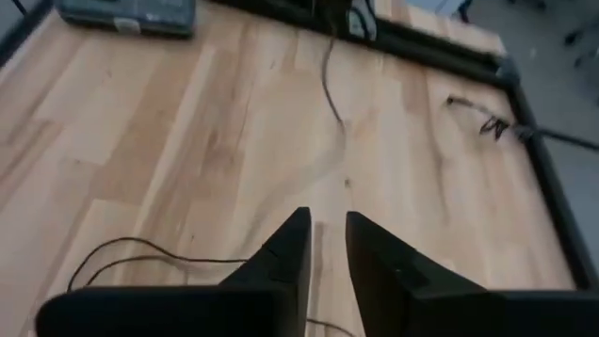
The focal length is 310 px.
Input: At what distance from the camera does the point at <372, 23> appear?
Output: 490 millimetres
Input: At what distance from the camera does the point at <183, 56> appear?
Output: 401 millimetres
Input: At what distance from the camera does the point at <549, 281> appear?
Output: 383 millimetres
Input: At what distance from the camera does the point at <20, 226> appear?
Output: 262 millimetres
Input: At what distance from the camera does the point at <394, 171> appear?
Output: 402 millimetres
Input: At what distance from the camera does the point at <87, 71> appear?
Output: 353 millimetres
